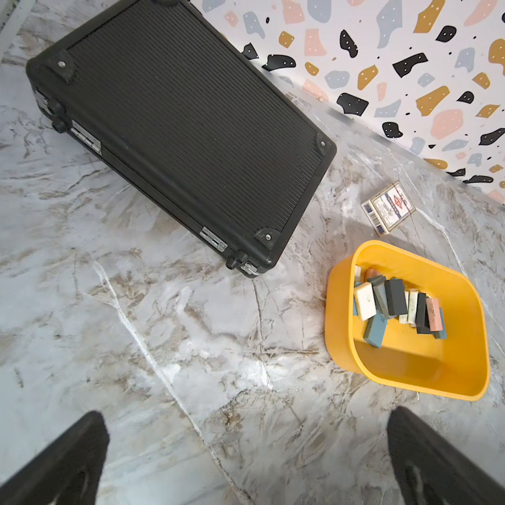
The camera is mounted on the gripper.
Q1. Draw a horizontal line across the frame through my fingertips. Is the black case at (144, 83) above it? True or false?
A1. True.

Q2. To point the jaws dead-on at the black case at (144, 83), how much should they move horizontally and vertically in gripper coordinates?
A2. Left: 4.3 inches and up: 4.4 inches.

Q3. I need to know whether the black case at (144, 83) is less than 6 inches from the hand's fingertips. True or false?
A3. False.

